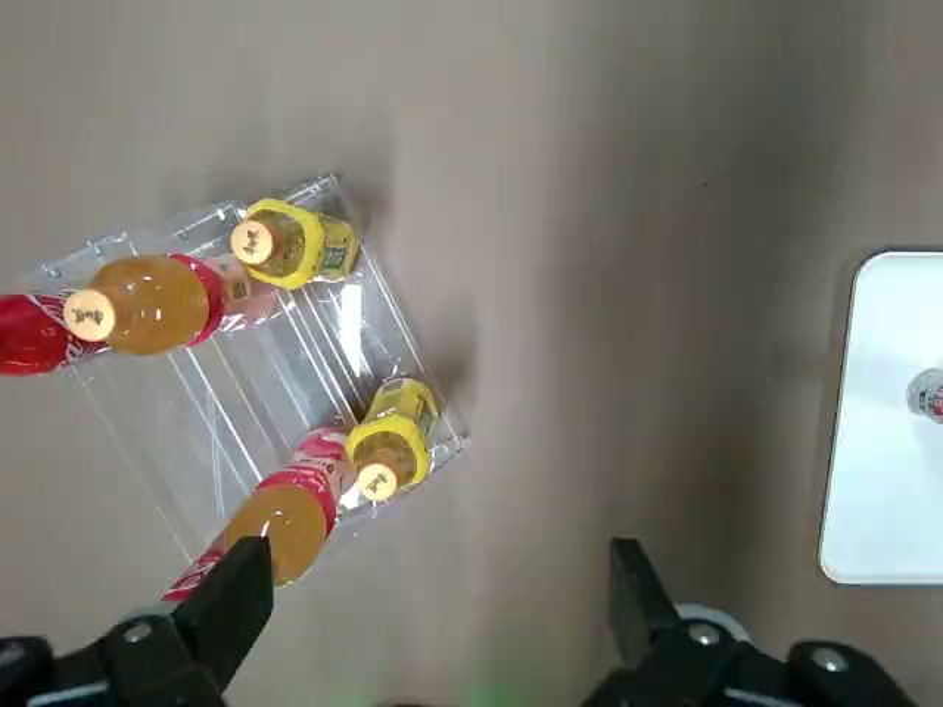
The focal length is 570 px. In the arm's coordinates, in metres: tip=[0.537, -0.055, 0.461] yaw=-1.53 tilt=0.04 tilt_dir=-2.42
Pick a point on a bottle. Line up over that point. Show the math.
Bottle: pixel (388, 448)
Going straight down, the gripper lands at: (463, 342)
Error right in the picture ≈ -0.056 m
Error up in the picture ≈ -0.059 m
Picture right, in the arm's axes = (cos(yaw), sin(yaw)) = (cos(-1.53), sin(-1.53)) = (0.041, -0.999)
Picture up, in the arm's axes = (-sin(yaw), cos(yaw)) = (0.999, 0.041)
Move = error right × picture right + error up × picture up = -0.056 × (0.041, -0.999) + (-0.059) × (0.999, 0.041) = (-0.061, 0.054) m
New position = tip + move = (0.537, -0.055) + (-0.061, 0.054) = (0.476, -0.001) m
Distance to move = √((-0.061)² + 0.054²) = 0.081 m
Lined up before moving (within 0.02 m)? 0.081 ≥ 0.02, so no
